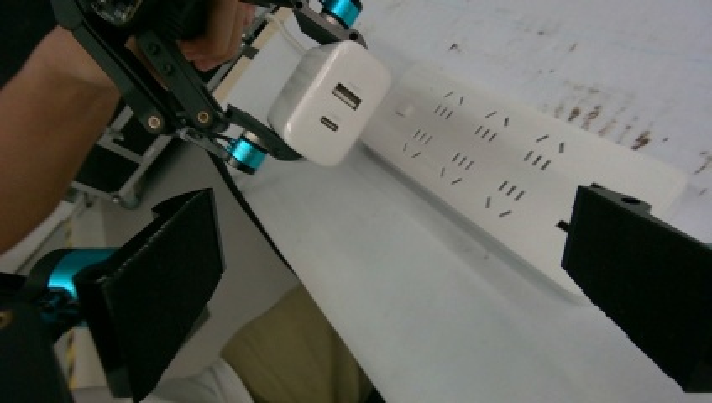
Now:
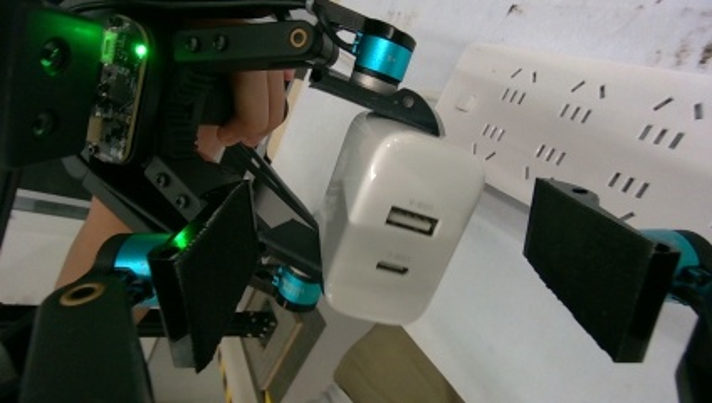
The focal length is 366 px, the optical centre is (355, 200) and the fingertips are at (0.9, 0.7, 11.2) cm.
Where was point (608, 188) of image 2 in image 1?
[498, 192]
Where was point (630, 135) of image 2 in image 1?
[518, 156]
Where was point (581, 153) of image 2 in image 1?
[484, 163]
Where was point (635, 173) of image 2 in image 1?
[517, 183]
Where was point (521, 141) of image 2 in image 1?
[442, 147]
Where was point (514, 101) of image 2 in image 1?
[443, 116]
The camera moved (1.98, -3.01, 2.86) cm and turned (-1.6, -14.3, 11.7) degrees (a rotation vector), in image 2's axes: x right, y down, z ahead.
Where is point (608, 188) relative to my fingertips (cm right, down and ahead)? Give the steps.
In image 1: (498, 192)
Lens distortion: small
Without the rotation = (498, 192) rotated by (1.6, 14.3, -11.7) degrees = (610, 137)
Parallax in y = 137 − 188 = -51 px
Pixels from centre = 137 − 200 = -63 px
Depth = (focal length × move down − pixels from centre × move ahead) ÷ parallax = (366 × (-3.01) − (-63) × 2.86) ÷ (-51) = (-1101.66 − (-180.18)) ÷ (-51) = -921.48 ÷ (-51) = 18.1 cm
Right of the camera ≈ 12.7 cm
Down from the camera ≈ -0.6 cm
From the fingertips = (right, down, depth) − fingertips = (12.7, -0.6, 18.1) − (0.9, 0.7, 11.2) = (11.8, -1.3, 6.9) cm
If I closed now, would that point be between the fingertips? no
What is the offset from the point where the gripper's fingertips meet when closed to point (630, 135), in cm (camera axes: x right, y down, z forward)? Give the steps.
In image 1: (518, 156)
Lens distortion: small
Without the rotation = (518, 156) rotated by (1.6, 14.3, -11.7) degrees = (628, 90)
Parallax in y = 90 − 135 = -45 px
Pixels from centre = 90 − 200 = -110 px
Depth = (focal length × move down − pixels from centre × move ahead) ÷ parallax = (366 × (-3.01) − (-110) × 2.86) ÷ (-45) = (-1101.66 − (-314.6)) ÷ (-45) = -787.06 ÷ (-45) = 17.5 cm
Right of the camera ≈ 13.3 cm
Down from the camera ≈ -3.2 cm
From the fingertips = (right, down, depth) − fingertips = (13.3, -3.2, 17.5) − (0.9, 0.7, 11.2) = (12.4, -3.9, 6.3) cm
If I closed now, would that point be between the fingertips? no
